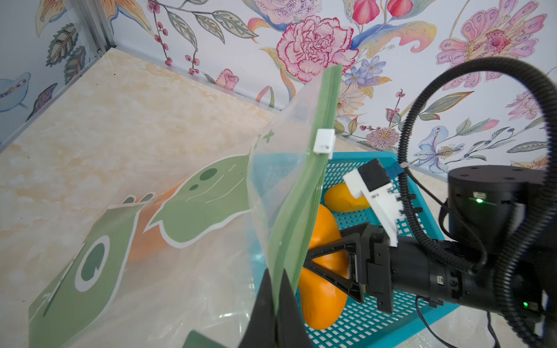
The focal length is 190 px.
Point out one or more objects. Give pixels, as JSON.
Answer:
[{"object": "zip-top bag", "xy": [193, 195]}]

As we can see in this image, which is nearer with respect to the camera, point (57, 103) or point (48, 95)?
point (57, 103)

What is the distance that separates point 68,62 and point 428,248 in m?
0.653

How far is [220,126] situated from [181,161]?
109mm

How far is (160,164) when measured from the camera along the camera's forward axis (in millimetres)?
343

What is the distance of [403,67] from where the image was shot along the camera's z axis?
39.6cm

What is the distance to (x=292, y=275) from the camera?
8.2cm

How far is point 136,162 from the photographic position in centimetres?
33.2

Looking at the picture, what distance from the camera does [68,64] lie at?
39.2 centimetres

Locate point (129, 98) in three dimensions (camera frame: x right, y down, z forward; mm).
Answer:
(-285, -130, 379)

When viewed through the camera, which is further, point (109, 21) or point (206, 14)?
point (109, 21)

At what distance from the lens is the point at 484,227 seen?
15.7 cm

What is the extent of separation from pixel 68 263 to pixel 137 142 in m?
0.187

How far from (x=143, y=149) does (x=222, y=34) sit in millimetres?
261

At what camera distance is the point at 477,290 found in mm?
165

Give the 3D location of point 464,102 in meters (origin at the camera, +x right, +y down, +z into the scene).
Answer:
(0.426, -0.142, 0.441)

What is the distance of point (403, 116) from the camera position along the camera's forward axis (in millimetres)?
491

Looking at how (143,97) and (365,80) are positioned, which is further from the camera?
(365,80)
